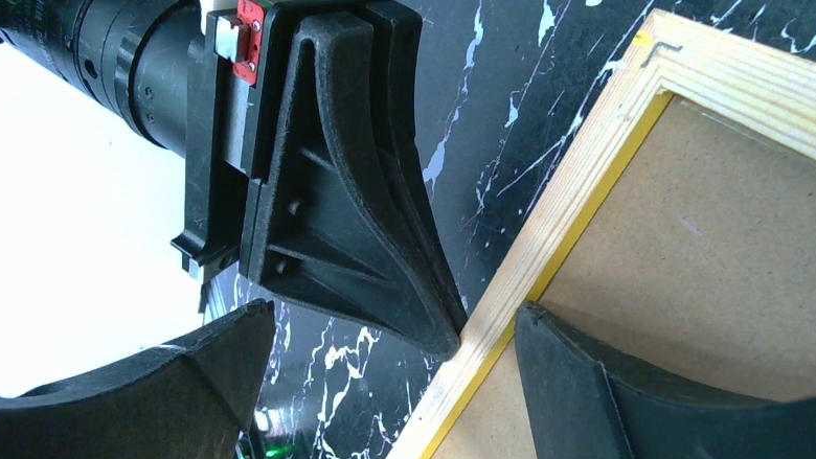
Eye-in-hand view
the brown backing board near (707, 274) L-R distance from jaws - 0.08 m to the right
